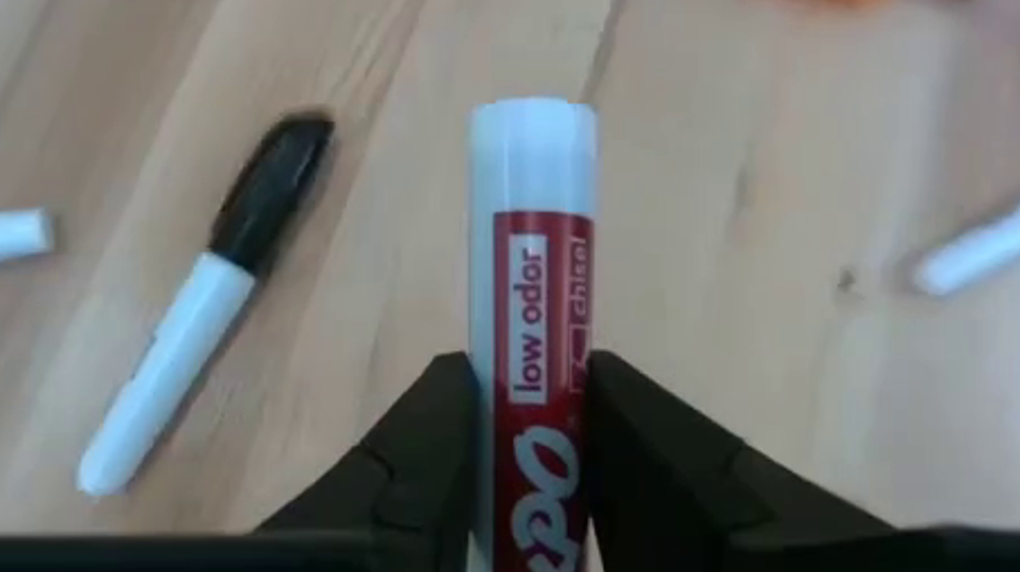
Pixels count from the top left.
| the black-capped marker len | 8.8 centimetres |
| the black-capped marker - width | 1.2 centimetres |
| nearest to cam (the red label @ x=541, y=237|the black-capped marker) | the red label |
